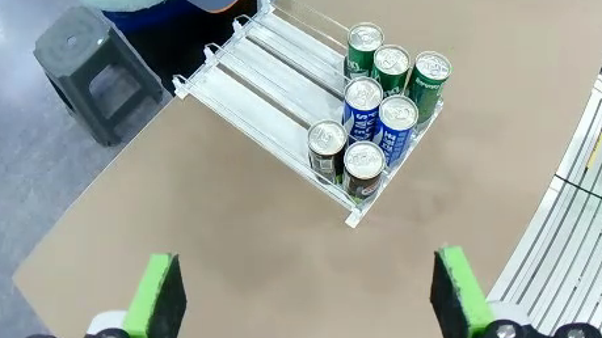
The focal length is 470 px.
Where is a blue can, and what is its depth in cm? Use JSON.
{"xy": [399, 112], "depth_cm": 60.1}
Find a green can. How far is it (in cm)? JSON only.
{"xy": [430, 72], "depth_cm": 62.3}
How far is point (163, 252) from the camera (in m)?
0.667
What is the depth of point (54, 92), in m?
1.887
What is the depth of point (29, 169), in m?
1.709
